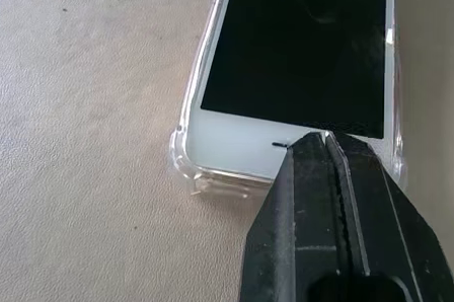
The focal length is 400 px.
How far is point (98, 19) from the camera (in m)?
0.15
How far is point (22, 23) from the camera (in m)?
0.14
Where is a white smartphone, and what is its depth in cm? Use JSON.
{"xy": [297, 61], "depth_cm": 12.2}
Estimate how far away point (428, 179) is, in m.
0.12
